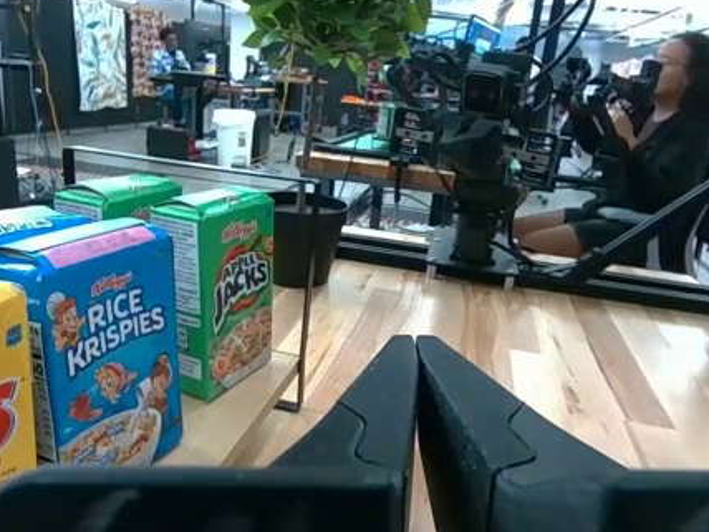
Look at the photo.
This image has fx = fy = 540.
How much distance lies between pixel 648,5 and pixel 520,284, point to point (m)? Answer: My estimate is 4.342 m.
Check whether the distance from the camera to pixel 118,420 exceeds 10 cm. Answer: Yes
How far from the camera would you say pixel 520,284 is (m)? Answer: Its depth is about 0.733 m.
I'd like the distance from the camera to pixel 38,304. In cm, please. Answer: About 21.3 cm from the camera.
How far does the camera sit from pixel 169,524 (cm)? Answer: The camera is 3.6 cm from pixel 169,524.
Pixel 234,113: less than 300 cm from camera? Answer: No
